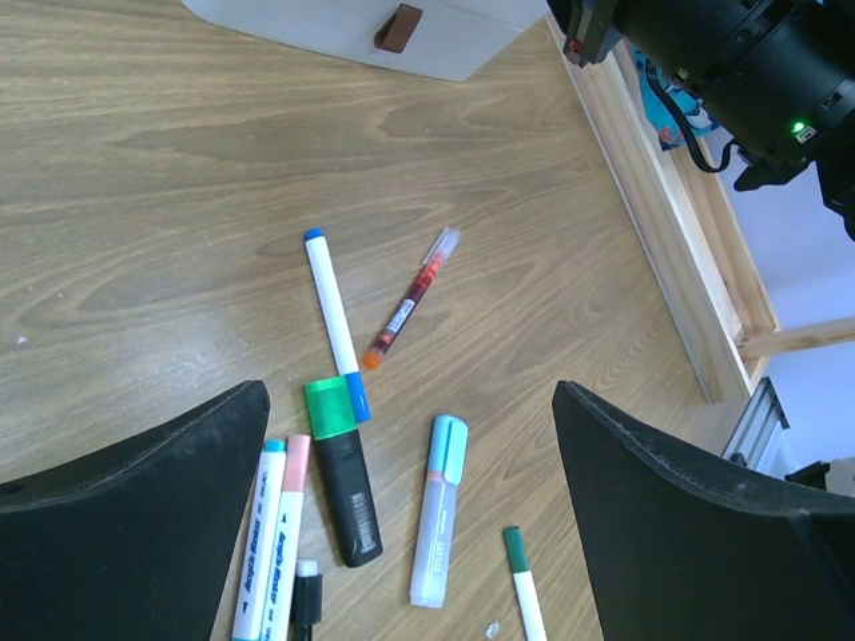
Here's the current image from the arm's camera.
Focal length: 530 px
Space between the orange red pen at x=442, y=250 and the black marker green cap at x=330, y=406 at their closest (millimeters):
28 millimetres
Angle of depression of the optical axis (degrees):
46°
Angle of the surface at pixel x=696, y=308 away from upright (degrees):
0°
